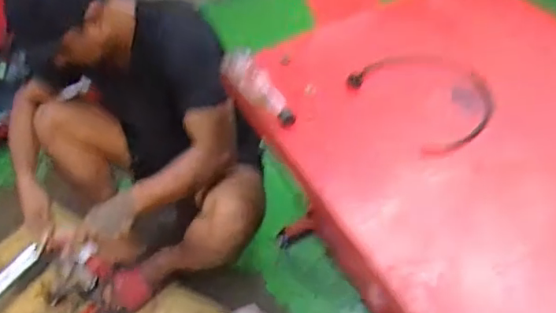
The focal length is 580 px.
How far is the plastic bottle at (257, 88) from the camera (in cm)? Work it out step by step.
Edge pixels: (227, 52), (289, 126)
True size: about 16.7 cm
Size in pixels = sqrt((289 - 227)^2 + (126 - 52)^2) = 97 px
Distance from the camera = focal length * true size / size in pixels = 580 * 16.7 / 97 = 99.9 cm
